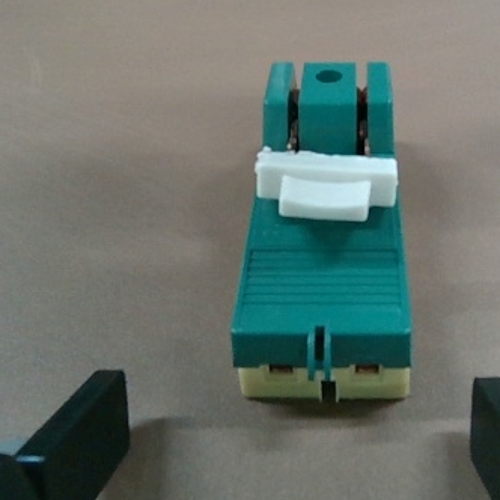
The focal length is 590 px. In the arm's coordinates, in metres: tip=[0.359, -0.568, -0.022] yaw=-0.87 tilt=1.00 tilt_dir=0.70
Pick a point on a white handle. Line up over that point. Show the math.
White handle: at (327, 187)
Going straight down, the gripper lands at: (302, 406)
Gap right in the image ≈ 0.009 m
Gap up in the image ≈ 0.029 m
Image right, in the arm's axes = (cos(yaw), sin(yaw)) = (cos(-0.87), sin(-0.87)) = (0.645, -0.764)
Image up, in the arm's axes = (-sin(yaw), cos(yaw)) = (0.764, 0.645)
Move = gap right * image right + gap up * image up = 0.009 * (0.645, -0.764) + 0.029 * (0.764, 0.645) = (0.028, 0.012) m
Target = tip + move = (0.359, -0.568) + (0.028, 0.012) = (0.387, -0.556) m
Length of the move = sqrt(0.028^2 + 0.012^2) = 0.030 m
Lined up before the move (within 0.02 m)? 0.030 >= 0.02, so no
